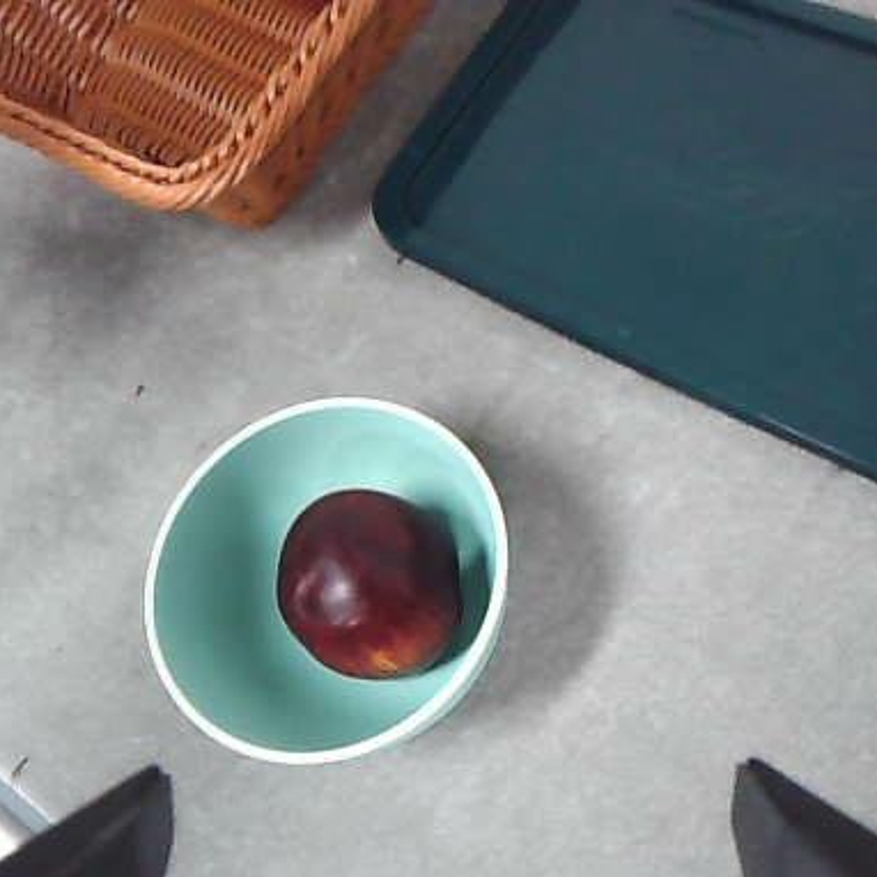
If the image were cropped to keep only x < width / 2, would the part of the bowl @ (233,664) be cut out?
Answer: no
Which of the image's two halves, right or left, should you print if you want the part of the bowl @ (233,664) out of the print?
Answer: right
